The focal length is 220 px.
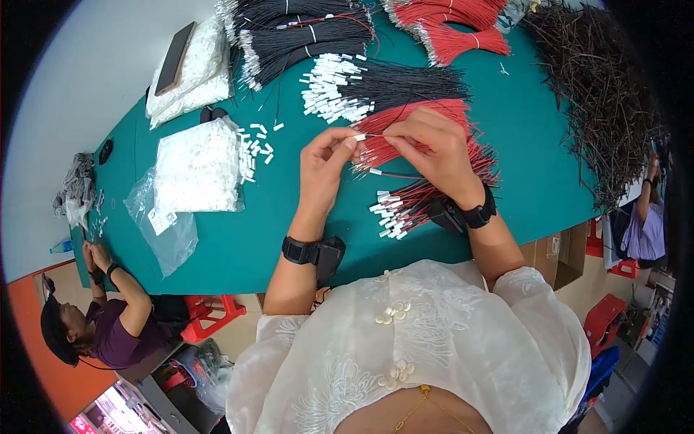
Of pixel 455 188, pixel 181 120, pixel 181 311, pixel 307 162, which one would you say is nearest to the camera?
pixel 455 188

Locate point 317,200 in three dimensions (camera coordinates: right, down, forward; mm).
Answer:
(-32, -26, 286)

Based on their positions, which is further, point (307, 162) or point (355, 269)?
point (355, 269)

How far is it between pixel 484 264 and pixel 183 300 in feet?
3.551

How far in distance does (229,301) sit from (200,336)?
295mm

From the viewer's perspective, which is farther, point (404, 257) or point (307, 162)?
point (404, 257)

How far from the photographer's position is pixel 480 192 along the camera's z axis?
0.801 feet

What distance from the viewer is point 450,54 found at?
0.965 ft

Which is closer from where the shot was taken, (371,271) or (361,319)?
(361,319)

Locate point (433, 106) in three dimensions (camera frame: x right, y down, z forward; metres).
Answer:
(0.155, -0.196, 0.320)

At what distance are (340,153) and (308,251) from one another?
0.146 meters

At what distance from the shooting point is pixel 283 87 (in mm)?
344

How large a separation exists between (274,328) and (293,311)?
47 mm

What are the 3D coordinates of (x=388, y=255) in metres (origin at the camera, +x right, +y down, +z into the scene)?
(0.078, 0.057, 0.367)

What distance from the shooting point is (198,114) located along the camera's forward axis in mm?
361

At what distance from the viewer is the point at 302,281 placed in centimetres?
32.7

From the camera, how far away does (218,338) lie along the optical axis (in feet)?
4.482

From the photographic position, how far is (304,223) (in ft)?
0.983

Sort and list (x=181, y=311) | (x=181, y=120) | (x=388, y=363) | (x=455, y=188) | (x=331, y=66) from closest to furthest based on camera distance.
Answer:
(x=388, y=363) < (x=455, y=188) < (x=331, y=66) < (x=181, y=120) < (x=181, y=311)

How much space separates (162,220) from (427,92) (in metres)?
0.609

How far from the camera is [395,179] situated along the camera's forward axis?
0.346m

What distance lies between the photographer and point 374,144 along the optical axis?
0.335 metres

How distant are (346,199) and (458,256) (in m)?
0.231
